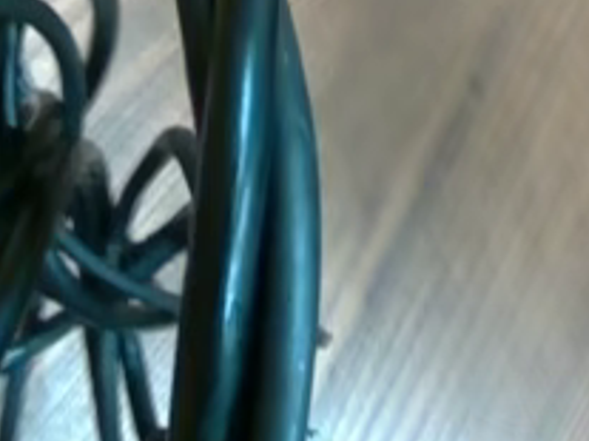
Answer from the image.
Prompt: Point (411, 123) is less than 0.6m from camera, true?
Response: Yes.

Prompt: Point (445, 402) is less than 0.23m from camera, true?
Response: No.

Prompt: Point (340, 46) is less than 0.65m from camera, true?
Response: Yes.

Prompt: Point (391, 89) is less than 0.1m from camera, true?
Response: No.

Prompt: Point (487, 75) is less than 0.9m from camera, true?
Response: Yes.

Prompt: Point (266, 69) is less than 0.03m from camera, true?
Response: No.

